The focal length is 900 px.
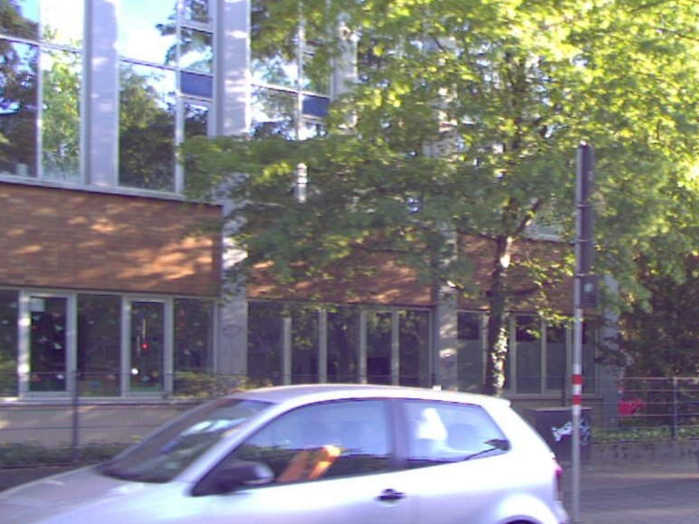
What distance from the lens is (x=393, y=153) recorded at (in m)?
11.8

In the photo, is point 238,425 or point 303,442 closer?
point 238,425

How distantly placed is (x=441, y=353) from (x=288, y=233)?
26.5 feet

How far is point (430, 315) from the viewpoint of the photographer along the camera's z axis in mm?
18037

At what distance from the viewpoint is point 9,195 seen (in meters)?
14.2

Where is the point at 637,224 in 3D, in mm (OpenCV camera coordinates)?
(3031, -374, 9449)

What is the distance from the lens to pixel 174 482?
4.54m

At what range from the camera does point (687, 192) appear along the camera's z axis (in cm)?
1334

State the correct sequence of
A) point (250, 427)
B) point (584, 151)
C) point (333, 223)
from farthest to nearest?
point (333, 223), point (584, 151), point (250, 427)

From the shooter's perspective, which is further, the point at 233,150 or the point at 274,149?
the point at 274,149

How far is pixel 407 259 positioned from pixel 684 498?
4.25 m

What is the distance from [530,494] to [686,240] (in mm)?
7769

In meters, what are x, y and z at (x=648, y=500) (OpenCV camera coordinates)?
(3.42, 2.62, 9.97)

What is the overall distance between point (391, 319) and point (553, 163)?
7830 millimetres

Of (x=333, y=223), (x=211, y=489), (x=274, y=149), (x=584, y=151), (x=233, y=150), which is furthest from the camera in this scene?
(x=274, y=149)

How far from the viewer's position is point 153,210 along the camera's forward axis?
15.3 meters

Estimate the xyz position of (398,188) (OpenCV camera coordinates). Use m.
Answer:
(0.65, -0.92, 12.06)

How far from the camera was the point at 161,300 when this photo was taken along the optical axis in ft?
50.5

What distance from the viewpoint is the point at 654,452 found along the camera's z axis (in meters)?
14.8

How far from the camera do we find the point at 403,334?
72.1 feet

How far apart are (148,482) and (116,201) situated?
1105 cm

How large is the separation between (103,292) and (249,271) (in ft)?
13.2

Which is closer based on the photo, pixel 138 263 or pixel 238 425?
pixel 238 425
